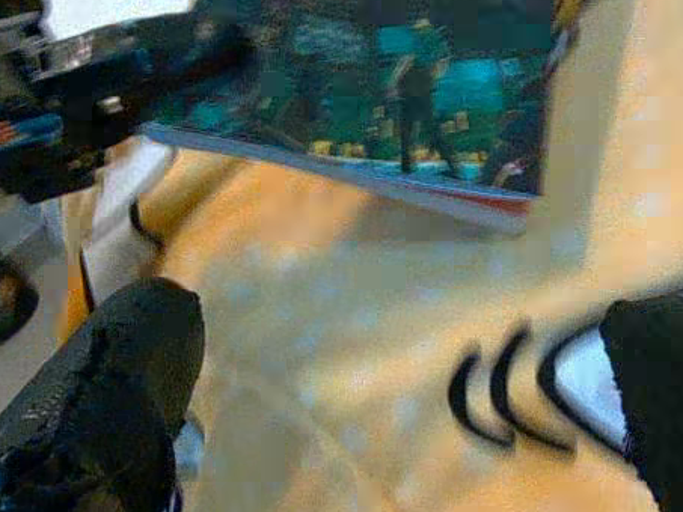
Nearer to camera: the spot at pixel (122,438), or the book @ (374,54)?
The spot at pixel (122,438)
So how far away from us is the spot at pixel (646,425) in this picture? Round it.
4 inches
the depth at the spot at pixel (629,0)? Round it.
11 inches
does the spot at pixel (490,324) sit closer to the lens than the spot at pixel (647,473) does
No
